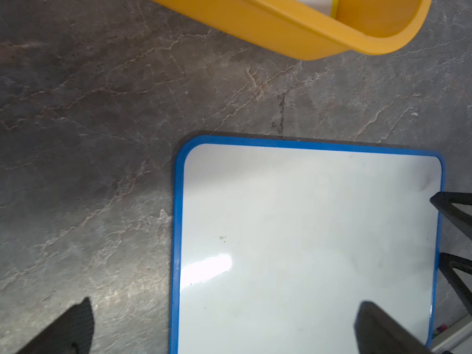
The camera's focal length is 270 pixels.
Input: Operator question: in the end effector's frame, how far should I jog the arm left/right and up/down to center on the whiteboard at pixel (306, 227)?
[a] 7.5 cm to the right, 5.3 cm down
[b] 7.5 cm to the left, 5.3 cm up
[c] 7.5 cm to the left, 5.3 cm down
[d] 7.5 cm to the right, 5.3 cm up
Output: a
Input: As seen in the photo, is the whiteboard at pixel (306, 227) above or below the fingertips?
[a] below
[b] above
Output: b
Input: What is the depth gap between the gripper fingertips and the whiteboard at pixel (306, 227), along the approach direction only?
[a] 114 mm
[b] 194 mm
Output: a
